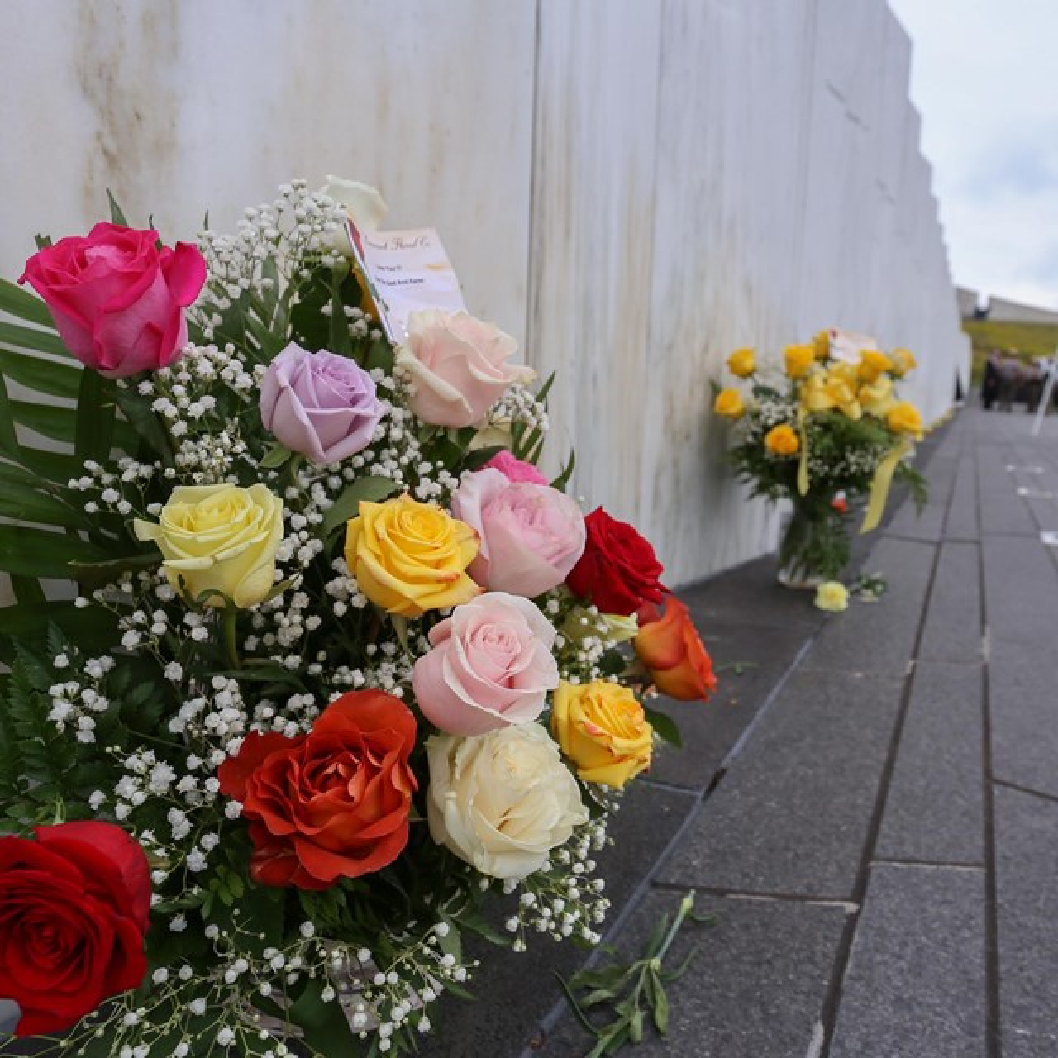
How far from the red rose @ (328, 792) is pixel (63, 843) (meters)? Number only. 0.113
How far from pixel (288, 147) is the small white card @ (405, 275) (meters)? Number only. 0.127
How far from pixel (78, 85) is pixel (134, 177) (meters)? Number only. 0.055
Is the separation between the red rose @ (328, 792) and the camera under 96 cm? Yes.
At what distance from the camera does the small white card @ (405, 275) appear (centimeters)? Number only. 83.9
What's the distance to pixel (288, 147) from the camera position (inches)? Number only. 35.2
